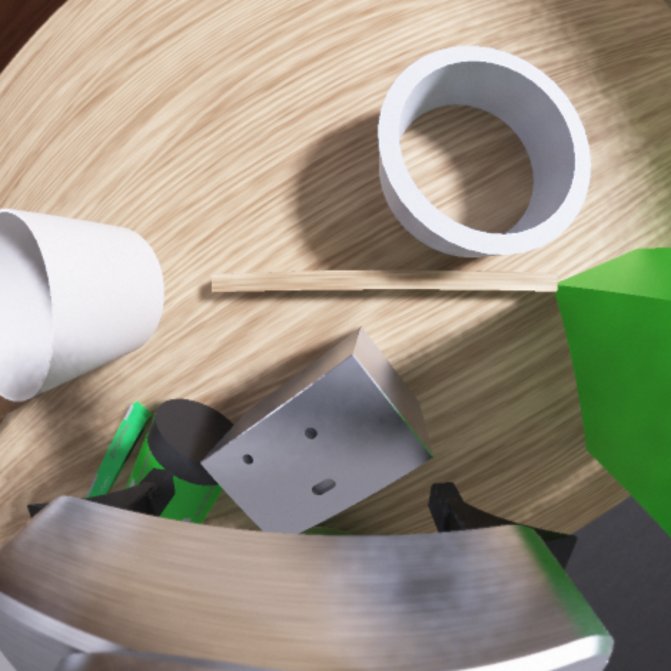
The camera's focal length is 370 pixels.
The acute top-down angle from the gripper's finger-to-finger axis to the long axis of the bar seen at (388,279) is 3°.
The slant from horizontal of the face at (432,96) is 90°.
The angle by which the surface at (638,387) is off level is 90°.
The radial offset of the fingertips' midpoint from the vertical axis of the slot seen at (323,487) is 1.1 cm.
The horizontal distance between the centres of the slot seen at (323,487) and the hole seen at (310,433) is 2.5 cm.
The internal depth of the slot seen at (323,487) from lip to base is 0.4 cm.
